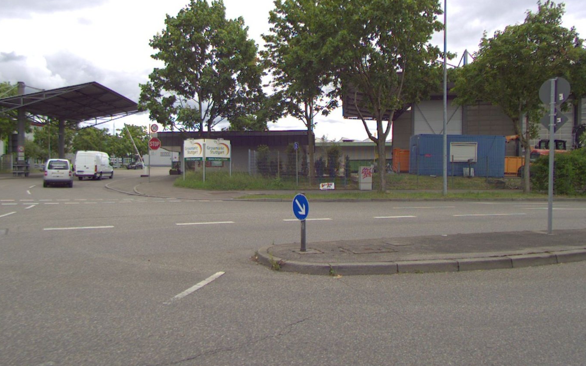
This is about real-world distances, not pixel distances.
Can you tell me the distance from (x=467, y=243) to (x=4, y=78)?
58.0 metres

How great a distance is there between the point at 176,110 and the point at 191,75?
2677 mm

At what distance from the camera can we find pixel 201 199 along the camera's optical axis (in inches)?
694

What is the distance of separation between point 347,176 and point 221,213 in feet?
61.2

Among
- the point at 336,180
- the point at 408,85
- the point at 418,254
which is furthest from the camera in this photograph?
the point at 336,180

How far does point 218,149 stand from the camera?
26978 millimetres

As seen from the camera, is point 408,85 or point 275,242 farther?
point 408,85

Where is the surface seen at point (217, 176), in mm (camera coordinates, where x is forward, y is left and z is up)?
(25545, 4648, 372)

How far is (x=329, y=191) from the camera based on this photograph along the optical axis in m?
21.7

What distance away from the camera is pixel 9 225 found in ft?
28.8

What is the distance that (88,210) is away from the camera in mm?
12098

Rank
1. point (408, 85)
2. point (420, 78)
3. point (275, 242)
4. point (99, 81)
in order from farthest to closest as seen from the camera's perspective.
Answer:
1. point (99, 81)
2. point (408, 85)
3. point (420, 78)
4. point (275, 242)

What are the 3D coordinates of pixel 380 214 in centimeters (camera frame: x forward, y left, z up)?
(1288, -253, -88)

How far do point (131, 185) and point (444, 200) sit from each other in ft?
57.9

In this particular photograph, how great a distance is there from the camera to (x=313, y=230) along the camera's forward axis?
9488mm

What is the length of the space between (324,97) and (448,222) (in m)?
17.1

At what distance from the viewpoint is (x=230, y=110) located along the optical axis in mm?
31528

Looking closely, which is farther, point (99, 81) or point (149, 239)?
point (99, 81)

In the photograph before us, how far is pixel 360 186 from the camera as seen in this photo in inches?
1039

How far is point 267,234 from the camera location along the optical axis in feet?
29.2

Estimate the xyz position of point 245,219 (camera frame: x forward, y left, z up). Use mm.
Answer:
(10913, 1247, -910)

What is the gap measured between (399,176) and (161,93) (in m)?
19.5

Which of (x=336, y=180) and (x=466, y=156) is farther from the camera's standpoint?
(x=466, y=156)
